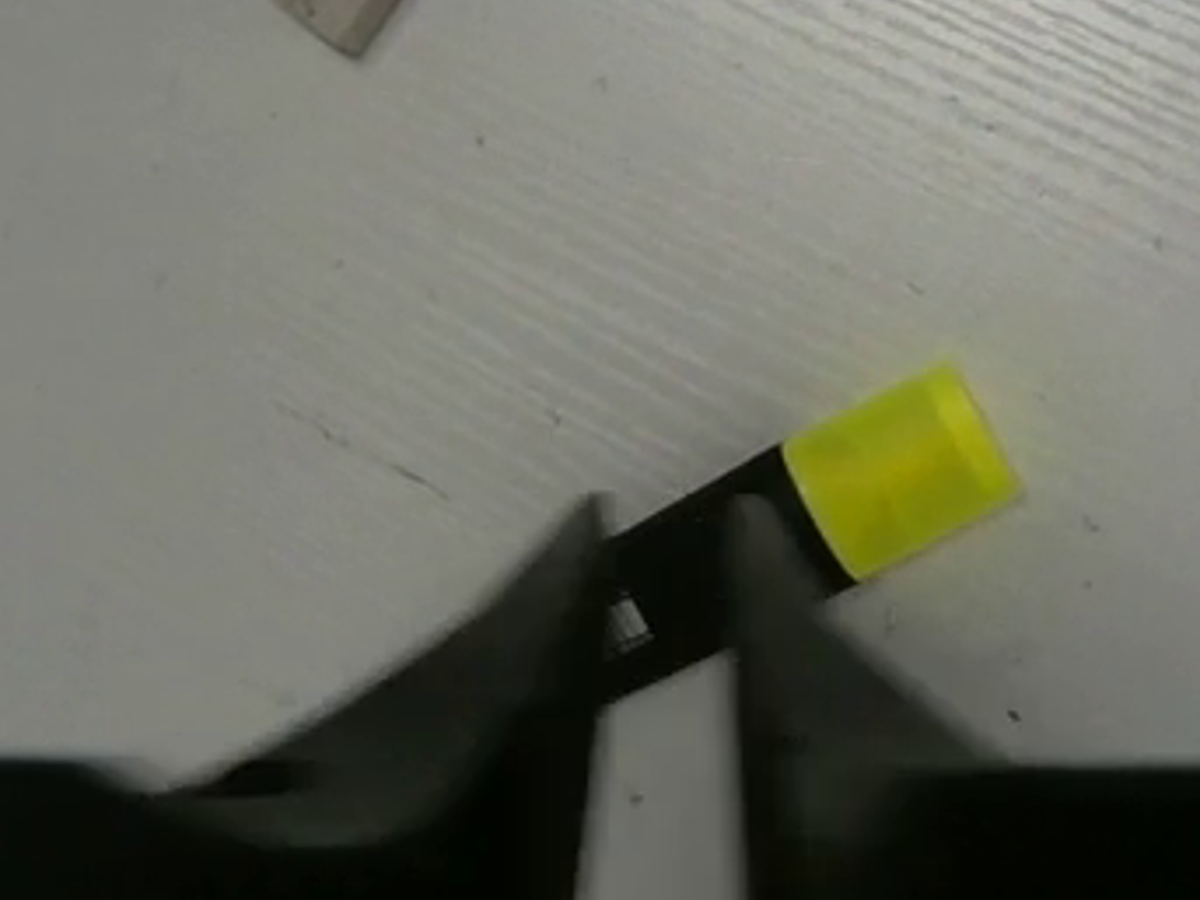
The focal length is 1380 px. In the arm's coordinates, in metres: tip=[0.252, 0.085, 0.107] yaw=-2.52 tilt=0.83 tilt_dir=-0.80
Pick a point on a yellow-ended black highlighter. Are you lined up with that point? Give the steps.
Yellow-ended black highlighter: pixel (897, 471)
Where the gripper would land if it went straight down: (775, 436)
Gap right in the picture ≈ 0.022 m
Gap up in the picture ≈ -0.004 m
Picture right, in the arm's axes = (cos(yaw), sin(yaw)) = (cos(-2.52), sin(-2.52)) = (-0.813, -0.582)
Picture up, in the arm's axes = (-sin(yaw), cos(yaw)) = (0.582, -0.813)
Move = gap right · picture right + gap up · picture up = 0.022 · (-0.813, -0.582) + (-0.004) · (0.582, -0.813) = (-0.020, -0.010) m
Target = tip + move = (0.252, 0.085) + (-0.020, -0.010) = (0.232, 0.075) m
Length of the move = √((-0.020)² + (-0.010)²) = 0.022 m
Lined up (within 0.02 m)? 0.022 ≥ 0.02, so no
